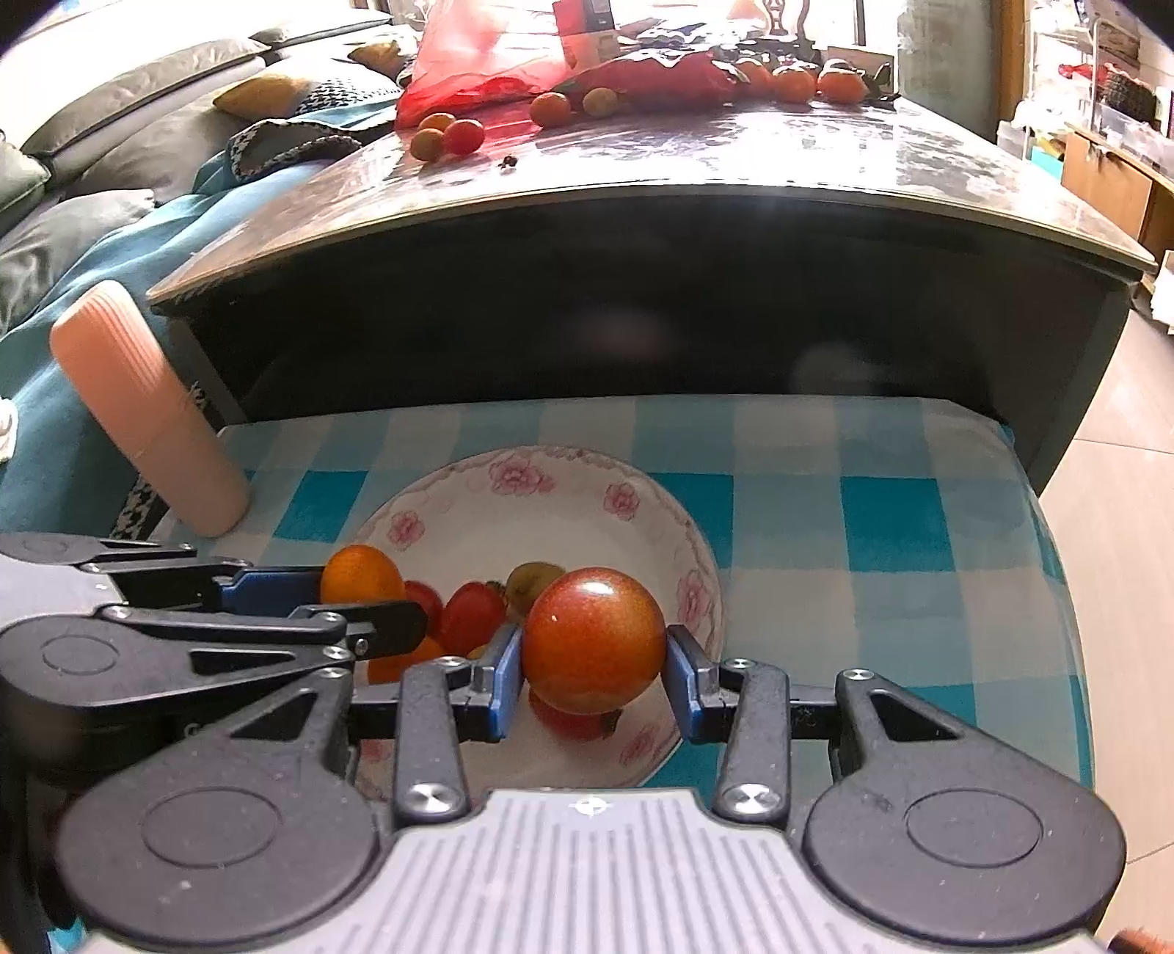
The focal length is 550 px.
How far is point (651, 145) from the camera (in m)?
0.249
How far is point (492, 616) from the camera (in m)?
0.224
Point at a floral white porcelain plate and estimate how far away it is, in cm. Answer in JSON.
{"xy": [468, 529], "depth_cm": 27.0}
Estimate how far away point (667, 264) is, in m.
0.241
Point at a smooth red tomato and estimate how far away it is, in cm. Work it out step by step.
Location: (592, 641)
Edges: (594, 567), (594, 713)
Size in pixels = 713 - 567 = 146 px
Physical size ≈ 3.6 cm
Distance from the camera = focal length * physical size / size in pixels = 550 * 3.6 / 146 = 13.6 cm
